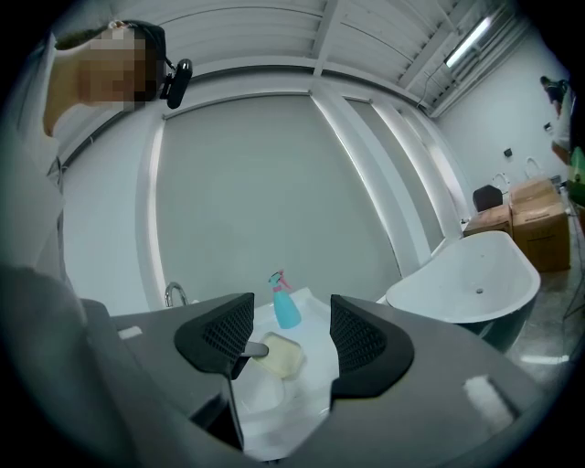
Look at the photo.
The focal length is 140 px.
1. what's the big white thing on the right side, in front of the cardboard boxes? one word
Bathtub
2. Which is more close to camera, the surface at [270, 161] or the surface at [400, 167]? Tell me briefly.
Closer: the surface at [270, 161]
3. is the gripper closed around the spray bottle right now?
No, the jaws are open and the bottle is standing beyond them.
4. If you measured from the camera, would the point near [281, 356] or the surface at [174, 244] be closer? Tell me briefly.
Pretty sure it's the point near [281, 356].
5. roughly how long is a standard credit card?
A standard credit card is about 8.6 cm long.
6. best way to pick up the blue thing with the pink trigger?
Grip its body, avoid the trigger
